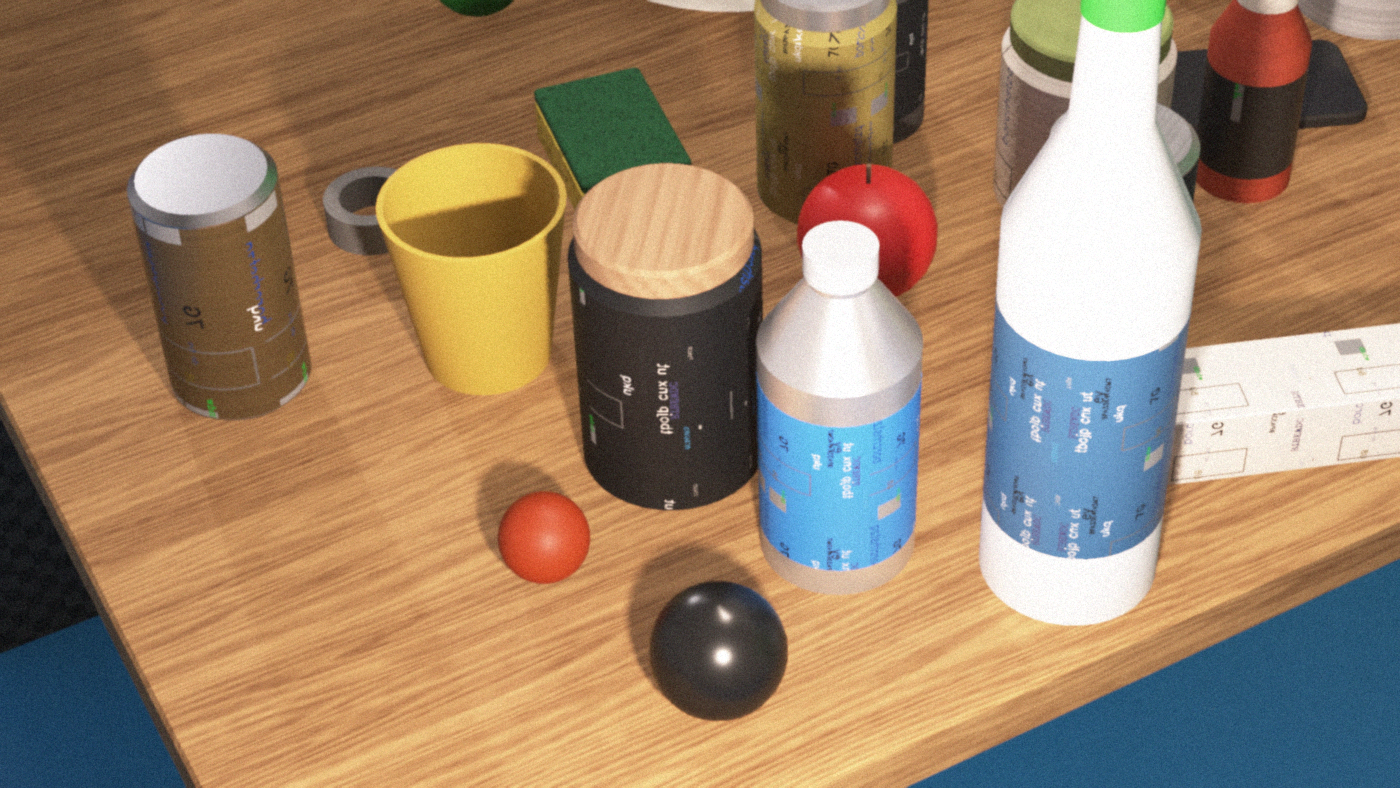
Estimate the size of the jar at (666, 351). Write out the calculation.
Real size ≈ 15.3 cm
Edges: (662, 164), (671, 510)
Size in pixels = sqrt((671 - 662)^2 + (510 - 164)^2) = 346 px
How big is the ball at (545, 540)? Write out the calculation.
Real size ≈ 3.9 cm
Edges: (523, 496), (564, 578)
Size in pixels = sqrt((564 - 523)^2 + (578 - 496)^2) = 92 px
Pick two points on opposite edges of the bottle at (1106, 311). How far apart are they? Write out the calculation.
Real size ≈ 7.4 cm
Edges: (995, 304), (1189, 317)
Size in pixels = sqrt((1189 - 995)^2 + (317 - 304)^2) = 194 px
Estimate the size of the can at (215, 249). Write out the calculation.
Real size ≈ 13.2 cm
Edges: (193, 136), (249, 418)
Size in pixels = sqrt((249 - 193)^2 + (418 - 136)^2) = 288 px
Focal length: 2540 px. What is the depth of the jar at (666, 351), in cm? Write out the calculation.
Distance = focal length * real size / size in pixels = 2540 * 15.3 / 346 = 112.3 cm
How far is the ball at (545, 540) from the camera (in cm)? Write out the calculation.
Distance = focal length * real size / size in pixels = 2540 * 3.9 / 92 = 107.7 cm
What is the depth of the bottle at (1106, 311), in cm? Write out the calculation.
Distance = focal length * real size / size in pixels = 2540 * 7.4 / 194 = 96.9 cm
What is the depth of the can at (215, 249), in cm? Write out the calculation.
Distance = focal length * real size / size in pixels = 2540 * 13.2 / 288 = 116.4 cm
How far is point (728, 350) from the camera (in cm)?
106.7
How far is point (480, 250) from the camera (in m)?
1.21
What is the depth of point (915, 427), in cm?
104.8
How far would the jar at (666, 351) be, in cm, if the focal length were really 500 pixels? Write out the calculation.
Distance = focal length * real size / size in pixels = 500 * 15.3 / 346 = 22.1 cm
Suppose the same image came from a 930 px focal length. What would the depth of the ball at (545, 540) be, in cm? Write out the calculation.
Distance = focal length * real size / size in pixels = 930 * 3.9 / 92 = 39.4 cm
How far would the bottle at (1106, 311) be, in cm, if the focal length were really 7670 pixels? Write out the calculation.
Distance = focal length * real size / size in pixels = 7670 * 7.4 / 194 = 292.6 cm
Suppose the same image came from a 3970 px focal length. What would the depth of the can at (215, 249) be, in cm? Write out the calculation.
Distance = focal length * real size / size in pixels = 3970 * 13.2 / 288 = 182.0 cm
